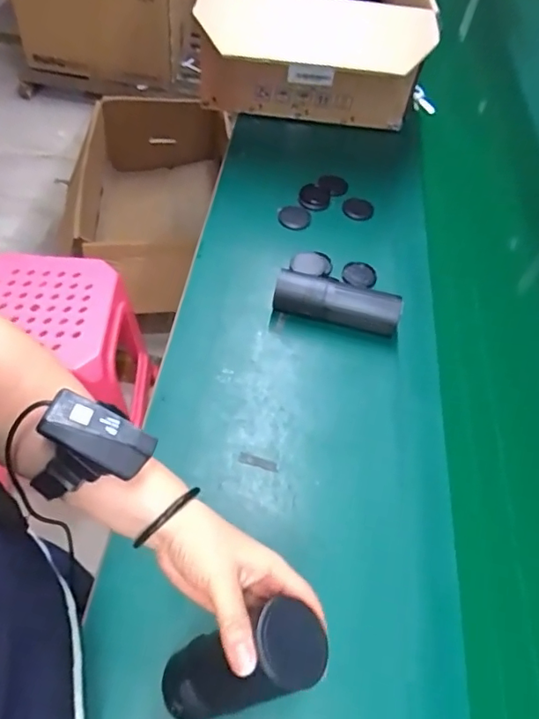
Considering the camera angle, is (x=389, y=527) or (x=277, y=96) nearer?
(x=389, y=527)

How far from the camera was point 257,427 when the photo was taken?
626 millimetres

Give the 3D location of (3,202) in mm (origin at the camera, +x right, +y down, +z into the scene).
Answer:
(-1016, -602, 1960)

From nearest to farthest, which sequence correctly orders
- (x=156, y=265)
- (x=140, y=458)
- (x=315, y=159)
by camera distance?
(x=140, y=458) → (x=315, y=159) → (x=156, y=265)

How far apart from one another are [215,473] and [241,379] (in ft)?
0.401

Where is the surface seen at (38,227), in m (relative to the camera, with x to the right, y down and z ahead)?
(-0.838, -0.480, 1.871)

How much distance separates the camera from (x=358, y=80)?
2.978 ft

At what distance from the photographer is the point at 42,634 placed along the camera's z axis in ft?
1.111

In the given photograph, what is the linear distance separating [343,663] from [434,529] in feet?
0.583

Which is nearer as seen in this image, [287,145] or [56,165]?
[287,145]

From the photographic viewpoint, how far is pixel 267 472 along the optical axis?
0.592 metres

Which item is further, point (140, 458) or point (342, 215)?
point (342, 215)

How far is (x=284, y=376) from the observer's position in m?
0.668

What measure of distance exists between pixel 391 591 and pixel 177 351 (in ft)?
1.229

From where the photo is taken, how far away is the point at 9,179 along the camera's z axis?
202.9 cm

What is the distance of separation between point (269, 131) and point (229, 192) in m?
0.224

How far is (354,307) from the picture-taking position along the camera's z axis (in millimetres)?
689

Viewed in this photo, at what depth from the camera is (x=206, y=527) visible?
1.275 ft

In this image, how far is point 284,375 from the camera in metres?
0.671

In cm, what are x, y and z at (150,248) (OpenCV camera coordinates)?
(-29.3, -27.3, 128.0)

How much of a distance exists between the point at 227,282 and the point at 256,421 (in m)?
0.223

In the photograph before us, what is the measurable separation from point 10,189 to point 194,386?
1778mm

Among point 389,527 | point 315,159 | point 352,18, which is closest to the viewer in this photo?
point 389,527
